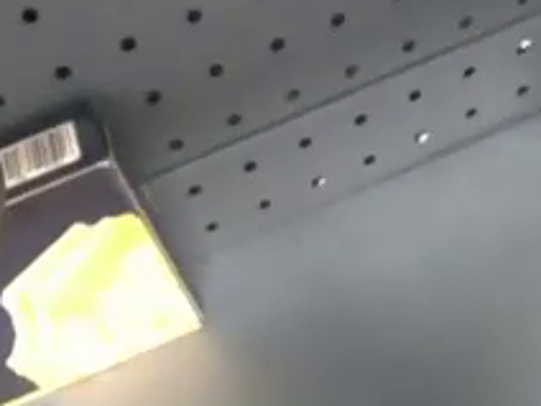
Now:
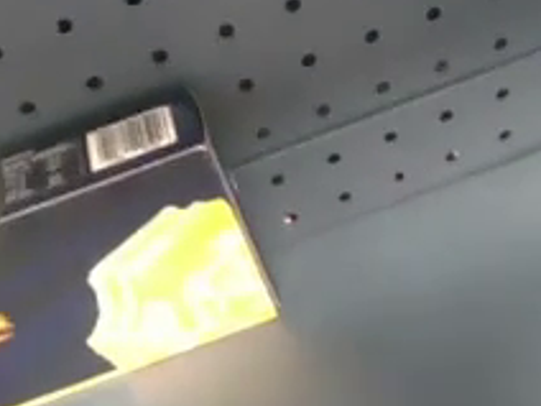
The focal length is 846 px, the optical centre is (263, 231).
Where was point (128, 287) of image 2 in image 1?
[43, 306]
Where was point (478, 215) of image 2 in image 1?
[397, 217]
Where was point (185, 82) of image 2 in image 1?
[88, 98]
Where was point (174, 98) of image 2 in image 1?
[77, 114]
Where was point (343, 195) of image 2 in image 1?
[262, 202]
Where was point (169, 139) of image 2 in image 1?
[73, 156]
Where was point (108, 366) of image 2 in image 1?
[31, 386]
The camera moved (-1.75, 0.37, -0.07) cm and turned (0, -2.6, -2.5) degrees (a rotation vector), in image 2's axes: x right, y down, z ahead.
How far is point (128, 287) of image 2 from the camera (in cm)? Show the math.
Match in image 1: (43, 306)
Lens distortion: small
Corrected for the turn = (43, 306) rotated by (0, 2.6, 2.5) degrees = (81, 296)
Shift in x = 81 - 128 = -47 px
Pixels from centre = 81 - 263 = -182 px
Depth = (focal length · move right - pixels from centre · move ahead) / shift = (846 · (-1.75) - (-182) · (-0.07)) / (-47) = (-1480.5 - 12.74) / (-47) = -1493.24 / (-47) = 31.8 cm
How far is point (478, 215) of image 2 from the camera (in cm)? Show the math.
Match in image 1: (397, 217)
Lens distortion: small
Corrected for the turn = (397, 217) rotated by (0, 2.6, 2.5) degrees = (437, 224)
Shift in x = 437 - 478 = -41 px
Pixels from centre = 437 - 263 = 174 px
Depth = (focal length · move right - pixels from centre · move ahead) / shift = (846 · (-1.75) - 174 · (-0.07)) / (-41) = (-1480.5 - (-12.18)) / (-41) = -1468.32 / (-41) = 35.8 cm
